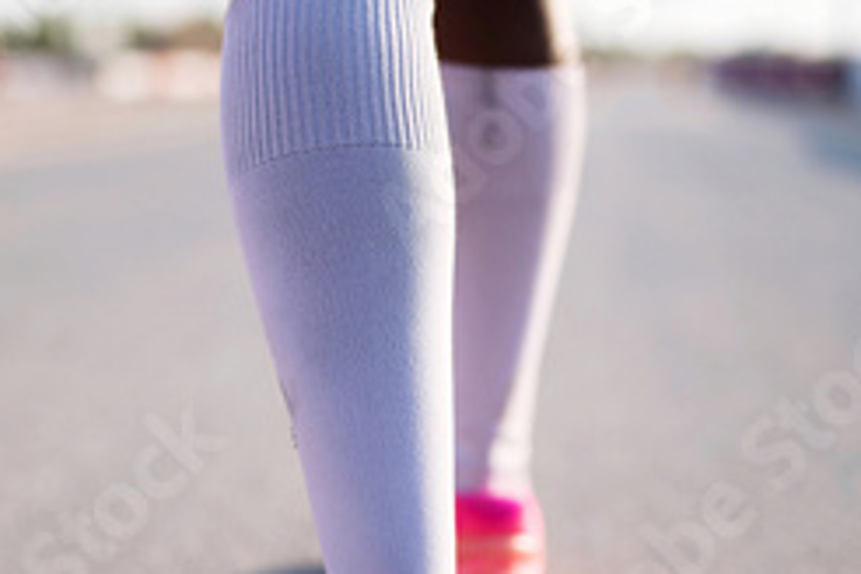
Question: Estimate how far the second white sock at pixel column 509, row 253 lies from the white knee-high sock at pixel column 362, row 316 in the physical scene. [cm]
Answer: about 34.5cm

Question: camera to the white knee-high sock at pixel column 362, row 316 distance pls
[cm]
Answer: about 92.1cm

